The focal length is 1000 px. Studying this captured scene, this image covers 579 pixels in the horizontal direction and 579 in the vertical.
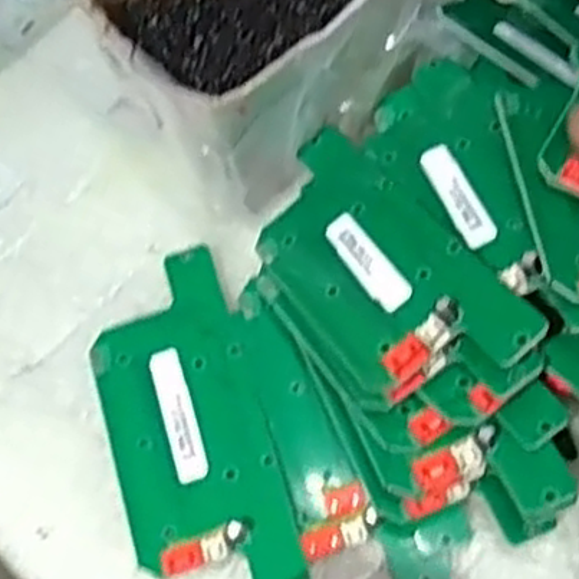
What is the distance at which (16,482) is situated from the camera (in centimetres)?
37.1

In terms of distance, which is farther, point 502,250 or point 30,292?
point 30,292

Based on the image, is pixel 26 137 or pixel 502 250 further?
pixel 26 137

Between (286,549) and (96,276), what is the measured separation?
0.132m

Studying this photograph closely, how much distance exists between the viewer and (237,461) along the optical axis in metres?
0.359

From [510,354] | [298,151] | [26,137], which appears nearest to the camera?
[510,354]

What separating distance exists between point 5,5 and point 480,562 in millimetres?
330

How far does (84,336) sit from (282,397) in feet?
0.272

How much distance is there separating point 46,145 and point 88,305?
0.260 ft

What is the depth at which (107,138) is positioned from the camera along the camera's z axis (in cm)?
43.2

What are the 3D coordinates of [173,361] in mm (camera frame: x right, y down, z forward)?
(-43, 27, 379)

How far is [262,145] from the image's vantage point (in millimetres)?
377

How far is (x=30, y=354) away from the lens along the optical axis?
0.392m

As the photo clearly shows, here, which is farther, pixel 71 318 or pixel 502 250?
pixel 71 318

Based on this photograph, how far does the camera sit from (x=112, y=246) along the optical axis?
0.406 metres

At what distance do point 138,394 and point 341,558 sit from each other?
0.095 metres

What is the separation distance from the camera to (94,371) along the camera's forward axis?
15.06 inches

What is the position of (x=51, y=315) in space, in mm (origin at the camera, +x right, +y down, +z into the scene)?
(-93, 10, 397)

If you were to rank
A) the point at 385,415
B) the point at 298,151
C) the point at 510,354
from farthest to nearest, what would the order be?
the point at 298,151, the point at 385,415, the point at 510,354

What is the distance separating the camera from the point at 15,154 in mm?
429

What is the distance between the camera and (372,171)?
0.371 meters

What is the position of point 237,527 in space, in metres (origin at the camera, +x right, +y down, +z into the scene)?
(-0.017, 0.080, 0.343)

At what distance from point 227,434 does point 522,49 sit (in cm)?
18.4
